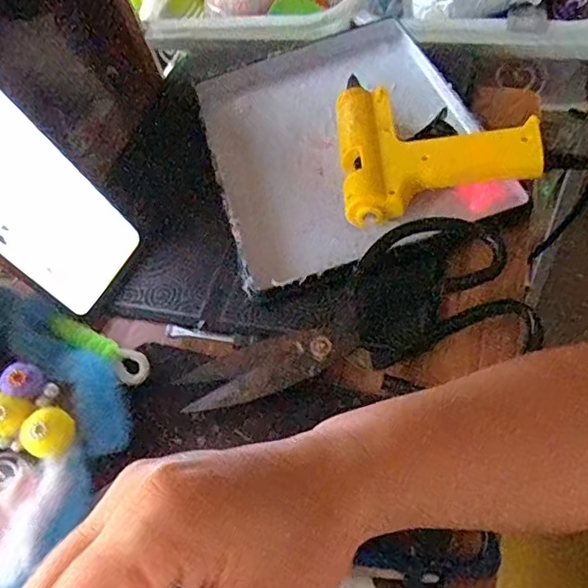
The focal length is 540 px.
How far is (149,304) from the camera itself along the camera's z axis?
361 millimetres

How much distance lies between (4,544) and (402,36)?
1.501ft

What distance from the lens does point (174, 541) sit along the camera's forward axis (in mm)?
139

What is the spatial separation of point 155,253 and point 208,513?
0.880ft

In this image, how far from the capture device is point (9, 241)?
318mm

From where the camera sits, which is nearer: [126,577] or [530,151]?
[126,577]

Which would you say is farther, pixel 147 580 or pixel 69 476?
pixel 69 476

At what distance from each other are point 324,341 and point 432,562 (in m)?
0.123

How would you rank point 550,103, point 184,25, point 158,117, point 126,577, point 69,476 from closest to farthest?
point 126,577, point 69,476, point 158,117, point 550,103, point 184,25

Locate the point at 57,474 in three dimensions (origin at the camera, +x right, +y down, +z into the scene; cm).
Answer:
(-12.0, 9.2, 27.4)

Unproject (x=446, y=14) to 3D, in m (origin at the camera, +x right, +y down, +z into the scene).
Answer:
(0.136, -0.249, 0.486)

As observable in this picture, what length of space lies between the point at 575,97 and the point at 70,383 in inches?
19.00

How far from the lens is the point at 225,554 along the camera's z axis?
14.5cm

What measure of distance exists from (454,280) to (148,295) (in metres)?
0.199

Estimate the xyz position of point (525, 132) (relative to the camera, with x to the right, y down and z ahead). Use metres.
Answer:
(0.142, -0.099, 0.334)

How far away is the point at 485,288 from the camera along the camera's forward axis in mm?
313

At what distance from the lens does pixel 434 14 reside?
498mm

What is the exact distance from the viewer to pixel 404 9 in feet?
1.676

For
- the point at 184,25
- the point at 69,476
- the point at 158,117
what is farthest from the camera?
the point at 184,25

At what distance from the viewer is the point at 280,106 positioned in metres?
0.451

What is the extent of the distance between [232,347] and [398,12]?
0.370m

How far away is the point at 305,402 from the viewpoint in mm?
303

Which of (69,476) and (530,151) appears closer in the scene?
(69,476)
